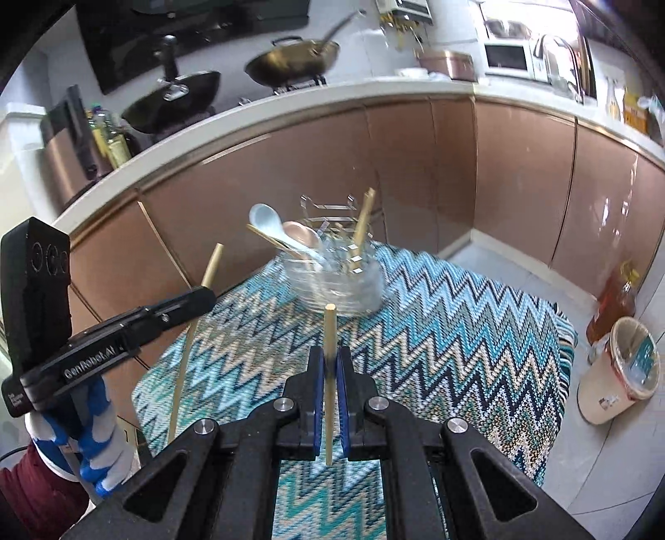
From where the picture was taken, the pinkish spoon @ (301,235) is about 368 mm away.
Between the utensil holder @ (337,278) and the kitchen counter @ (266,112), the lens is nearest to the utensil holder.
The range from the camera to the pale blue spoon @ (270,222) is 356 mm.
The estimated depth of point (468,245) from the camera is 1163 mm.
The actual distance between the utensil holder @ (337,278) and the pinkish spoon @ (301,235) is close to 85 mm.
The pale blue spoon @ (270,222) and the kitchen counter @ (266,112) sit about 280 mm from each other.
